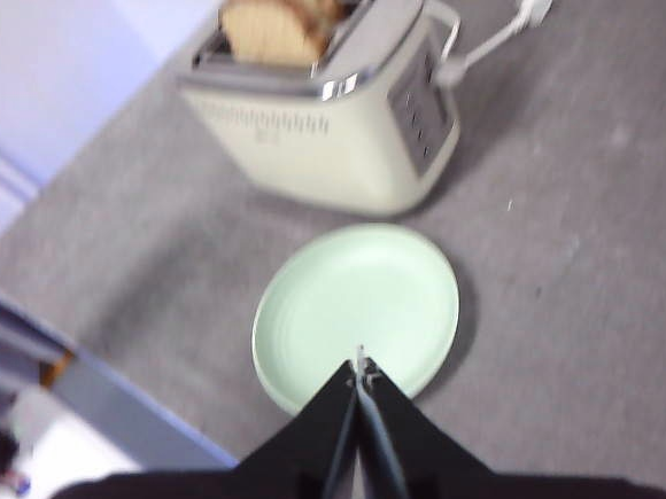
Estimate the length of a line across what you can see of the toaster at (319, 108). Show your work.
Physical size ≈ 25.9 cm
Edges: (194, 110), (455, 107)
Apparent size = √((455 − 194)² + (110 − 107)²) = 261 px
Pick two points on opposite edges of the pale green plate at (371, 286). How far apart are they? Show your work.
Physical size ≈ 19.6 cm
Edges: (253, 329), (457, 300)
Apparent size = √((457 − 253)² + (329 − 300)²) = 206 px
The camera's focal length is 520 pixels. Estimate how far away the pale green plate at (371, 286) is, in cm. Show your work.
Depth = focal length × physical size / apparent size = 520 × 19.6 / 206 = 49.5 cm
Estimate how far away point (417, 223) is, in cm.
52.9
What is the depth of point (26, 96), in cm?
123.1
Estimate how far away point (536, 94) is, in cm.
56.8
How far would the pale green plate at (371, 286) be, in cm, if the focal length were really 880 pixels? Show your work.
Depth = focal length × physical size / apparent size = 880 × 19.6 / 206 = 83.7 cm
